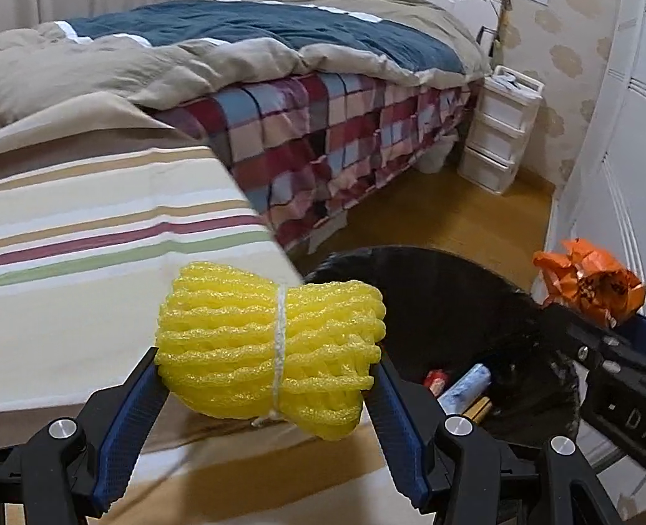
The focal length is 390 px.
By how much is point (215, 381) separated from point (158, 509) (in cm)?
7.5

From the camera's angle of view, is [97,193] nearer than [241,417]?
No

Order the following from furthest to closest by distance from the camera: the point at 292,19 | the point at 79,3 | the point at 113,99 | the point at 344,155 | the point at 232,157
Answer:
the point at 79,3, the point at 292,19, the point at 344,155, the point at 232,157, the point at 113,99

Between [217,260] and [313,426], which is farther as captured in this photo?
[217,260]

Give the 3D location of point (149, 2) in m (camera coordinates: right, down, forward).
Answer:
(-0.970, -1.570, 1.730)

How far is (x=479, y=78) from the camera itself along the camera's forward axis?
1487mm

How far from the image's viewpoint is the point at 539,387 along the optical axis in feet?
1.033

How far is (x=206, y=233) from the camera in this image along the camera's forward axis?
241 millimetres

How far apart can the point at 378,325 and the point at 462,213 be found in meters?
1.591

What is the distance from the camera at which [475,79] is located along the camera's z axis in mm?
1471

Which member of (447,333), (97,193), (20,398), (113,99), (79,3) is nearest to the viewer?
(20,398)

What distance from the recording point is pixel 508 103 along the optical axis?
149.9 cm

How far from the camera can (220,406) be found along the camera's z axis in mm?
97

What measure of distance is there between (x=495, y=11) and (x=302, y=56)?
5.213 feet

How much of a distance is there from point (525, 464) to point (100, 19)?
141.9cm

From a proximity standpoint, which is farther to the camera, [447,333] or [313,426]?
[447,333]

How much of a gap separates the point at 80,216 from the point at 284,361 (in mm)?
223

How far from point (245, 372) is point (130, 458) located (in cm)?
3.7

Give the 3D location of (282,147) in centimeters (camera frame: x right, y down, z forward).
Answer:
(-6.7, -20.1, 64.3)

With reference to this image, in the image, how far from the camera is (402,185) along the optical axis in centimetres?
165.0

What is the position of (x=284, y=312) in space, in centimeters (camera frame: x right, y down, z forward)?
(-1.0, 1.4, 10.4)

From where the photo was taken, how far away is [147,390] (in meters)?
0.088

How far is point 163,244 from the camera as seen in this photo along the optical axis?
22.7 centimetres
